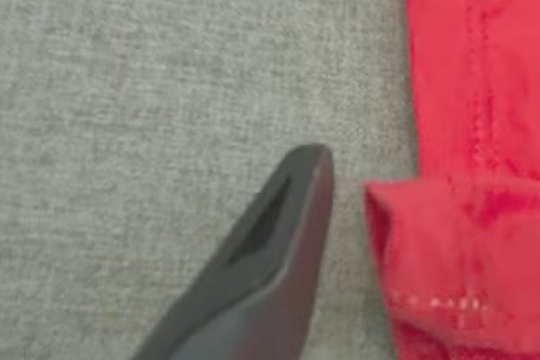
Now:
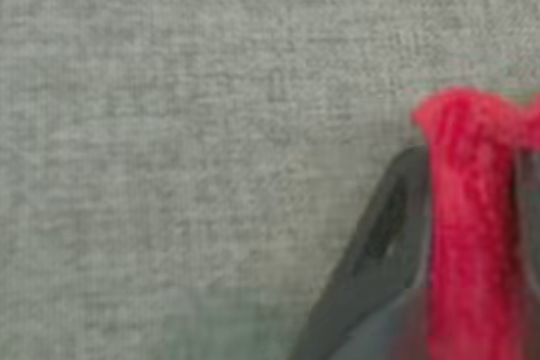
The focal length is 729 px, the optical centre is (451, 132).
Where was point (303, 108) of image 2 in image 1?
out of view
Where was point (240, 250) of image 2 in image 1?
out of view
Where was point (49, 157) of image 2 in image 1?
out of view
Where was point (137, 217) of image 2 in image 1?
out of view
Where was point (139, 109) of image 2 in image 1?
out of view
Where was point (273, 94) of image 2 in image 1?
out of view
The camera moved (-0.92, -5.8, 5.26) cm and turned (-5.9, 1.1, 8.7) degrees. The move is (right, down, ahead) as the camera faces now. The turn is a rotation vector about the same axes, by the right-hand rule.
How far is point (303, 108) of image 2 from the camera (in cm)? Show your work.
In image 1: out of view, so can't triangulate
Depth by eye ~ 9.9 cm
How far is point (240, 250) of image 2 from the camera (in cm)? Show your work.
In image 1: out of view, so can't triangulate
Depth by eye ~ 9.1 cm
